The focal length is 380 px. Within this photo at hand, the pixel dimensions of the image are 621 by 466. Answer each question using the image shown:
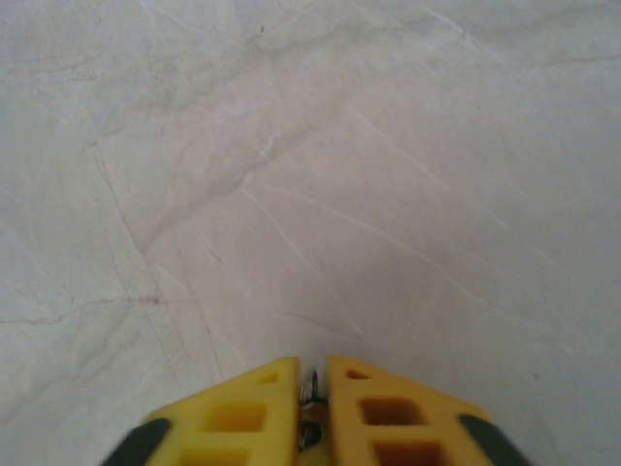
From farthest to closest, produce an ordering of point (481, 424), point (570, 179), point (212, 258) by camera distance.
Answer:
1. point (212, 258)
2. point (570, 179)
3. point (481, 424)

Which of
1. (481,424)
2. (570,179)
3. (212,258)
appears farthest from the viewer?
(212,258)

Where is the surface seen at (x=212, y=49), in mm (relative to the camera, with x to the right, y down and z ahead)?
(-29, -59, 120)

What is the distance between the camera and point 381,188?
10.2 cm

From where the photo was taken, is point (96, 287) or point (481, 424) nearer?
point (481, 424)

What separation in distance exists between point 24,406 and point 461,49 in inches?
6.70

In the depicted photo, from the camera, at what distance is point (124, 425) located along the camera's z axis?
0.113 m

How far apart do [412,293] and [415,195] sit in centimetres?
2.5

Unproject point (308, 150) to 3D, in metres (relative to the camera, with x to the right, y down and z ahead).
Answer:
(0.001, -0.024, 0.108)

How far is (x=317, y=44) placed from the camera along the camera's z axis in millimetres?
111

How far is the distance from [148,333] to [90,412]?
0.031 m

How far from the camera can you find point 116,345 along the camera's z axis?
116 mm

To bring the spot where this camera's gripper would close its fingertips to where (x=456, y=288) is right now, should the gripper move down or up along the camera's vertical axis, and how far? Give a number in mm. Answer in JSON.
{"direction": "up", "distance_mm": 22}

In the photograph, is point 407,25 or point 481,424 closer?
point 481,424

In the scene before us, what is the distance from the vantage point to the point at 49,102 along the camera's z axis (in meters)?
0.134

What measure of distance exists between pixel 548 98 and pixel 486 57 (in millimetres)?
19

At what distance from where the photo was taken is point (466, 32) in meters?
0.101

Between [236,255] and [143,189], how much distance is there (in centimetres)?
3.9

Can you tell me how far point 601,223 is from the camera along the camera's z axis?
0.088m

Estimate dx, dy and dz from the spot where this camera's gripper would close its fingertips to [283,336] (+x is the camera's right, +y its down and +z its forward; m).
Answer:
(-0.008, -0.007, 0.011)

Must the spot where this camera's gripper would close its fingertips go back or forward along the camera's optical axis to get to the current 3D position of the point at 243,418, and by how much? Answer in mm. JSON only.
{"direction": "back", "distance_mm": 20}

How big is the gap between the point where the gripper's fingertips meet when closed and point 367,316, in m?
0.021

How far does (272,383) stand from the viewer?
0.075 meters

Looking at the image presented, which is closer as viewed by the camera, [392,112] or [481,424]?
[481,424]

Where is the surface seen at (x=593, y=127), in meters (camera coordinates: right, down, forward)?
(0.069, -0.026, 0.091)

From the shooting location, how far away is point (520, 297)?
91mm

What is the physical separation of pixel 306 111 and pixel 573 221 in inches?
2.92
